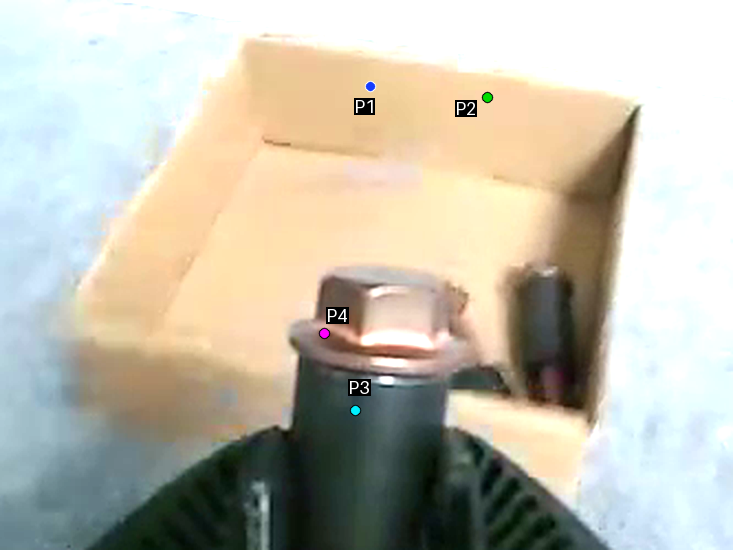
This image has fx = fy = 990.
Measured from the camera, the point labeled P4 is 0.114 metres away.
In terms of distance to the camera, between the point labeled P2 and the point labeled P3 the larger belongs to the point labeled P2.
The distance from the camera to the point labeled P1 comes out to 0.370 metres.
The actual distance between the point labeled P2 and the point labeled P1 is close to 0.044 metres.
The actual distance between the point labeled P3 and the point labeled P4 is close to 0.011 metres.
